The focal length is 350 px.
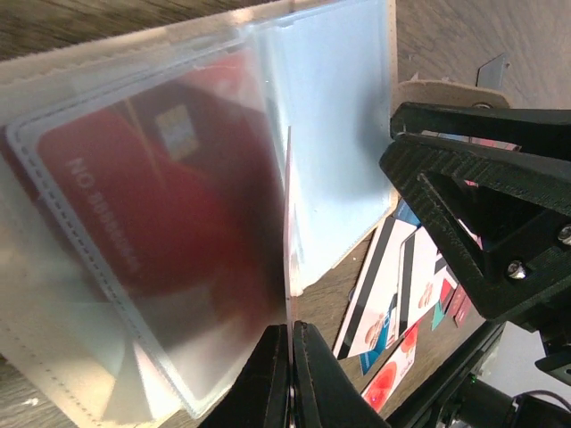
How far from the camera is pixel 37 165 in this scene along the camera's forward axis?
0.065 metres

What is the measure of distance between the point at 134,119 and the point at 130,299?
4.4 centimetres

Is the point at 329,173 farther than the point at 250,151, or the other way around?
the point at 329,173

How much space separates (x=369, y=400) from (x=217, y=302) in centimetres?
20.4

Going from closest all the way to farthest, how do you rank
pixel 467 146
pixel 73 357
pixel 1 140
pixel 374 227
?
pixel 1 140 < pixel 73 357 < pixel 467 146 < pixel 374 227

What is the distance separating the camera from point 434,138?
124 mm

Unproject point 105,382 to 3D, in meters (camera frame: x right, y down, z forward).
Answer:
(-0.050, 0.045, 0.093)

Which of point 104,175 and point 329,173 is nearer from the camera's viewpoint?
point 104,175

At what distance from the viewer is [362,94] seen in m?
0.132

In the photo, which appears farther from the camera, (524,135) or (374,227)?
(374,227)

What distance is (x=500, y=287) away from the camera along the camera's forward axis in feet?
0.424

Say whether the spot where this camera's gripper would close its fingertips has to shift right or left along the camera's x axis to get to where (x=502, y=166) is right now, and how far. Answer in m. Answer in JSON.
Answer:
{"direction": "right", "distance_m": 0.069}

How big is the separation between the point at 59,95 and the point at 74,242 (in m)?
0.030

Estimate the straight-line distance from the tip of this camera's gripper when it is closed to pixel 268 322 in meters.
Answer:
0.034

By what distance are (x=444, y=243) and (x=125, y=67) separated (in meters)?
0.121

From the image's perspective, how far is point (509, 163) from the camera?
4.38 inches

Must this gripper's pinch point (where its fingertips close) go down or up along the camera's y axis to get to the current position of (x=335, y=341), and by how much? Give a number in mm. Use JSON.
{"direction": "down", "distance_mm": 33}

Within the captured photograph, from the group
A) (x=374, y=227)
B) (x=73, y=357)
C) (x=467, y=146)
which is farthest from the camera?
(x=374, y=227)

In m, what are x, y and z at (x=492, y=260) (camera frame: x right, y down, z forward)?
(0.080, 0.017, 0.137)

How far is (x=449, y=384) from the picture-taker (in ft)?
1.454

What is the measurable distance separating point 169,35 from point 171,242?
0.163 ft

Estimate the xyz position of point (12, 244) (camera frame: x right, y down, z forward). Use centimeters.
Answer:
(-5.5, 0.6, 6.9)

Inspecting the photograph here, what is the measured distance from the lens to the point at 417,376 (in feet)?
1.112

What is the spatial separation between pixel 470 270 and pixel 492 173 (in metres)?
0.040

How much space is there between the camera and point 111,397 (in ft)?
0.315

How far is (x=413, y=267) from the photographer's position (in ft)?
0.777

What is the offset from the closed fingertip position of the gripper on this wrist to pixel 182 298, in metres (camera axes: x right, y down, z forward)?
(-0.030, -0.012, 0.001)
